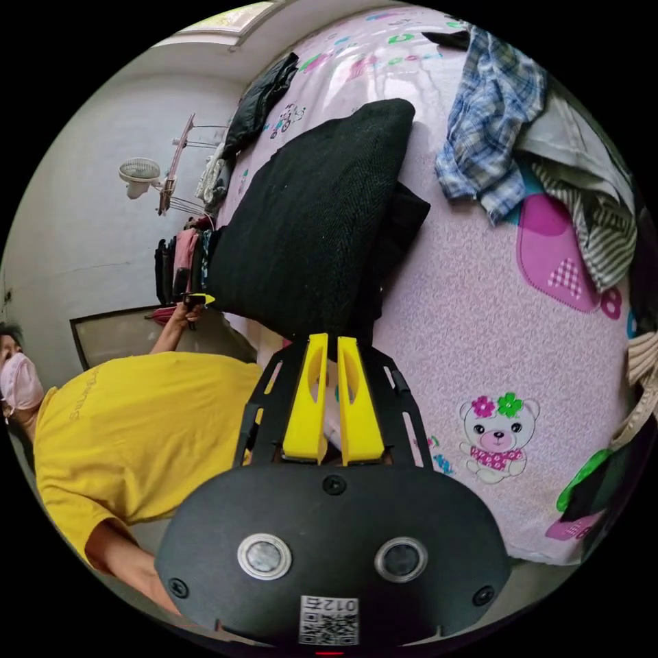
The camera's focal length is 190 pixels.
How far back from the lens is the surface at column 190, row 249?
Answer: ~28.6 inches
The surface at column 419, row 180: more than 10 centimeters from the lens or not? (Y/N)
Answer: Y
